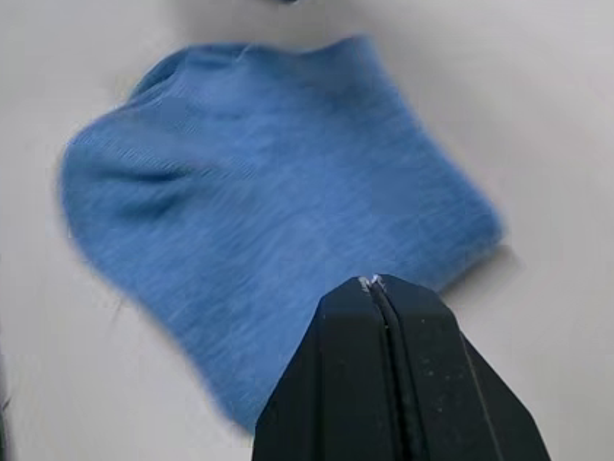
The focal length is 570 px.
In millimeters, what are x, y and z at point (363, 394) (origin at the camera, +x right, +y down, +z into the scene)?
(6, 18, 63)

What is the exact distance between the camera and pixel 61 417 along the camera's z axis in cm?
14.8

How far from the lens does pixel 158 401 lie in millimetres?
142

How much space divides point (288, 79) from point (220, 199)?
0.163ft

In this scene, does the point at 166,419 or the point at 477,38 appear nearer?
the point at 166,419

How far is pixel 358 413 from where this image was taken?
0.06m

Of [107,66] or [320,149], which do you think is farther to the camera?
[107,66]

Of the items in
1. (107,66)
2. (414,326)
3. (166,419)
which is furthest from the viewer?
(107,66)

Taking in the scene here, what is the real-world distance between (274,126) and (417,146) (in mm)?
45

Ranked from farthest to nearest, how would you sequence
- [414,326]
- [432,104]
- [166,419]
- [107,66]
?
[107,66]
[432,104]
[166,419]
[414,326]

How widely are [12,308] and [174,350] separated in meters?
0.06

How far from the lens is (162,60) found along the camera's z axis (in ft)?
0.66

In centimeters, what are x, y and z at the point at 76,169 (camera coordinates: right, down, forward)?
(-7.0, -1.8, 17.5)

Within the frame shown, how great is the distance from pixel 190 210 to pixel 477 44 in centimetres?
10.4

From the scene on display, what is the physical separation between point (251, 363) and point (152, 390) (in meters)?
0.03

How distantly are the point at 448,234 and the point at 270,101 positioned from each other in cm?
7.5

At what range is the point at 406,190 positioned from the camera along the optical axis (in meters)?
0.15

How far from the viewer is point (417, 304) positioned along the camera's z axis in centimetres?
7.9

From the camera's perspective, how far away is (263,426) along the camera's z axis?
0.217ft

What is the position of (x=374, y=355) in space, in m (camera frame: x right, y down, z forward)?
(0.008, 0.015, 0.068)

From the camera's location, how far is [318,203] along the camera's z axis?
0.15 meters

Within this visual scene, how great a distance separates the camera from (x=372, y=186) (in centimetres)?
15.4

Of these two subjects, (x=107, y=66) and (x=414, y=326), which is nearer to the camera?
(x=414, y=326)
